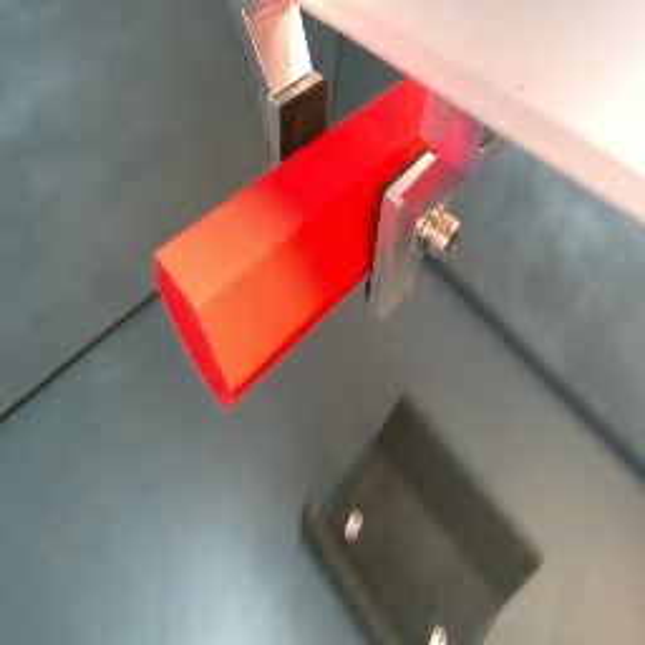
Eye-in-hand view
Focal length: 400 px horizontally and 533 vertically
Input: what is distance of the spot at pixel (x=442, y=283) to the camera
Use centimeters.
Output: 38 centimetres.
Input: What's the distance between the spot at pixel (x=36, y=376) and the spot at pixel (x=321, y=336)? Use centimeters.
Output: 24 centimetres.
Input: Give me the direct distance from the spot at pixel (x=429, y=613) to the spot at pixel (x=258, y=560). Use centimeters.
Output: 12 centimetres.
Input: What depth would a depth sensor at the camera report for the spot at pixel (x=429, y=613)? Use centimeters.
Output: 26 centimetres.
Input: How far from the camera would you say the spot at pixel (x=469, y=386) is? Use centimeters.
Output: 34 centimetres.
